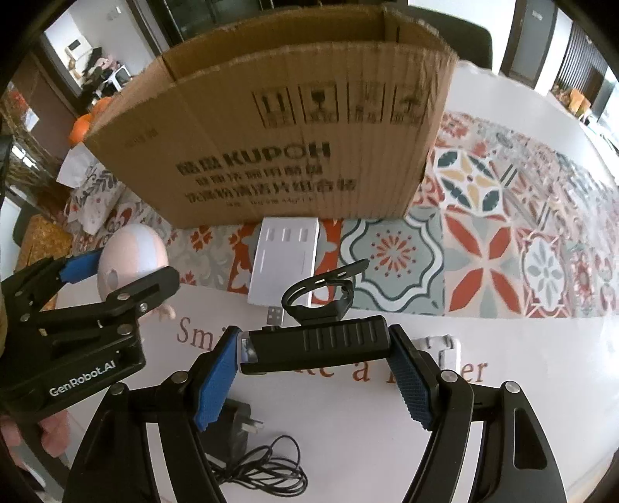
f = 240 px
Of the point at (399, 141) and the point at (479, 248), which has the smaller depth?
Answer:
The point at (399, 141).
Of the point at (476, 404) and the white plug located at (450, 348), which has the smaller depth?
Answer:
The point at (476, 404).
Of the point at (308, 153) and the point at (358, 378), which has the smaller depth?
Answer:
The point at (308, 153).
